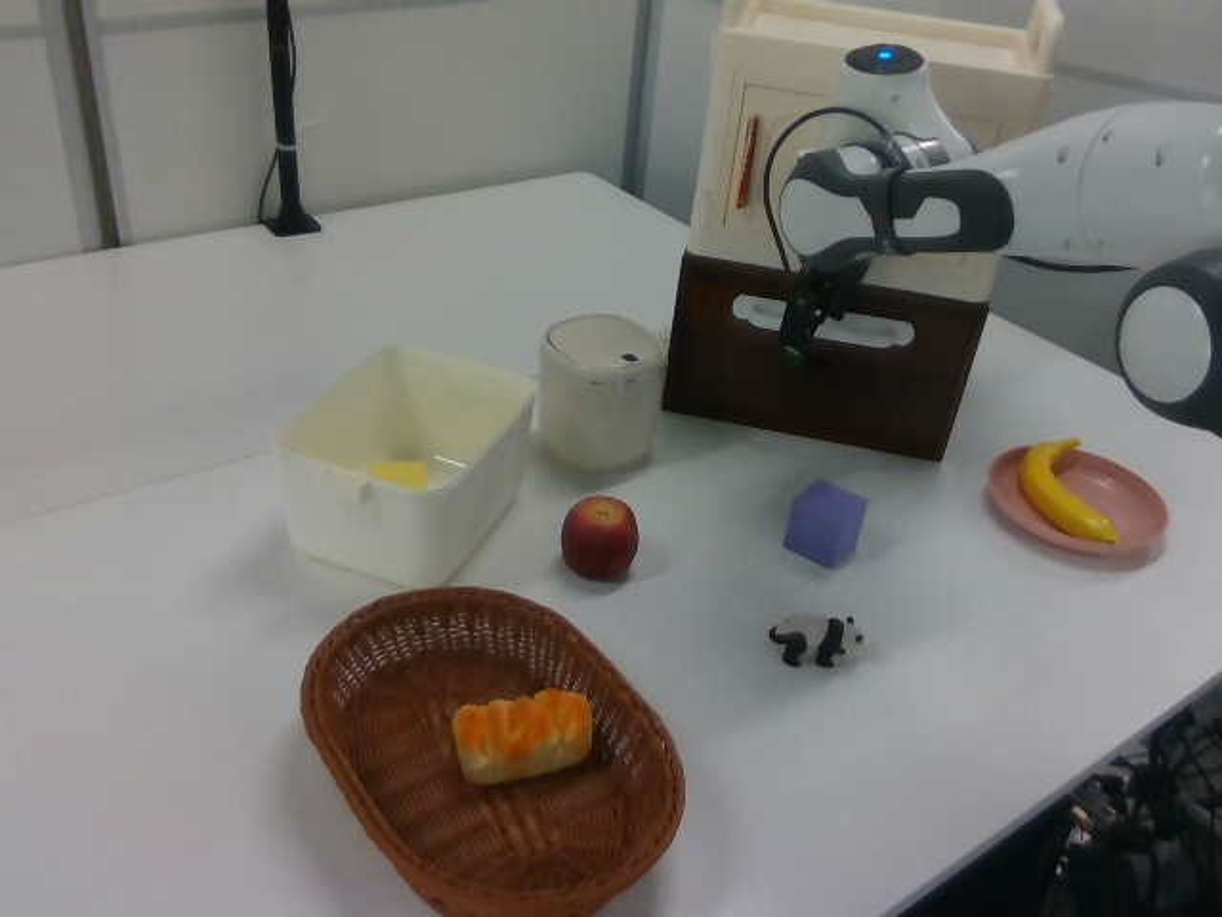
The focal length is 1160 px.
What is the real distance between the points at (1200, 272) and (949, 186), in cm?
22.9
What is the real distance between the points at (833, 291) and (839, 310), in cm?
10.0
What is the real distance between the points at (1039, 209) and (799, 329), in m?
0.403
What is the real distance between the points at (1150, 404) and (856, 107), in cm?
44.3
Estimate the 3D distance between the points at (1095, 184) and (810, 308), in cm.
42.8
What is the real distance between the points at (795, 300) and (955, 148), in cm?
24.0
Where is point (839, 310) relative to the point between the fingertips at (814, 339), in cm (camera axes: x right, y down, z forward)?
3.0, -3.3, 1.2
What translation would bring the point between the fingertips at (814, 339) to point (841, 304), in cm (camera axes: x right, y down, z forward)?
3.1, -3.9, 0.5
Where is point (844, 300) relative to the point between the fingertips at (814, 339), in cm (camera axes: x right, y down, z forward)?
3.4, -4.2, -0.2
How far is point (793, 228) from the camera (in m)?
0.998
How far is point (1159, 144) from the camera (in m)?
0.727
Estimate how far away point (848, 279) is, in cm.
117.7
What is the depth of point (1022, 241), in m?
0.829
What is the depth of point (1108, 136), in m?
0.765
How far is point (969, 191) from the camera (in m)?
0.833
